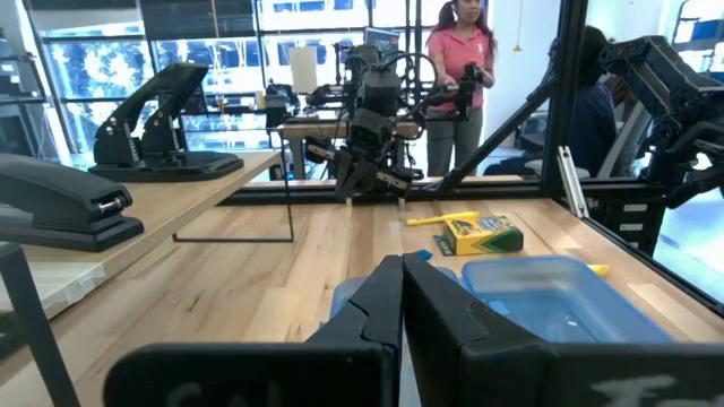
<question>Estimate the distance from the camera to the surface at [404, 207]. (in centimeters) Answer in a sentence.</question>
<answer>The surface at [404, 207] is at a depth of 73.6 centimetres.</answer>
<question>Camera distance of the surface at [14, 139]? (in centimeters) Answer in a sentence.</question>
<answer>The depth of the surface at [14, 139] is 330.1 centimetres.</answer>
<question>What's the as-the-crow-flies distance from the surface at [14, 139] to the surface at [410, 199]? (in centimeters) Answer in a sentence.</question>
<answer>The distance from the surface at [14, 139] to the surface at [410, 199] is 419.1 centimetres.</answer>
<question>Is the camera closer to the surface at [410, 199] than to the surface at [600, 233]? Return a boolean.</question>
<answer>False</answer>
